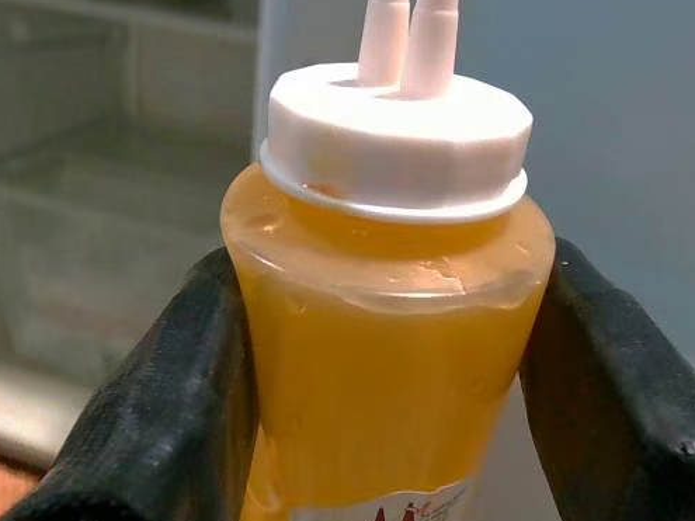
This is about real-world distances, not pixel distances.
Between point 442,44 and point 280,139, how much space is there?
2.2cm

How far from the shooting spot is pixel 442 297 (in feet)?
0.212

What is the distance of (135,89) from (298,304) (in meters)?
0.741

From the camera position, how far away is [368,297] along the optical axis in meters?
0.064

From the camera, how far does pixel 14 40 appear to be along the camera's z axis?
0.546 meters

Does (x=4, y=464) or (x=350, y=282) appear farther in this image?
(x=4, y=464)

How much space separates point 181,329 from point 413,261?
1.09 inches

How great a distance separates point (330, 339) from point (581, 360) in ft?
0.099

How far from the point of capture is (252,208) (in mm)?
74

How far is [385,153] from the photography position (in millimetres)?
61

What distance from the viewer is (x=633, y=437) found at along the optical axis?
0.059 metres

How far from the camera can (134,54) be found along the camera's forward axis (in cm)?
69.4

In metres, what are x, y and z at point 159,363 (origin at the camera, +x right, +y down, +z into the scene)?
(-0.020, 0.011, 0.062)

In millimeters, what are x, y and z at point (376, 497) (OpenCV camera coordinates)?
(4, 35, 85)

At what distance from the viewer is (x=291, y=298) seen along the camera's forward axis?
6.7cm

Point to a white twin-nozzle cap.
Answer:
(395, 152)

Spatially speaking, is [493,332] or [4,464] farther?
[4,464]
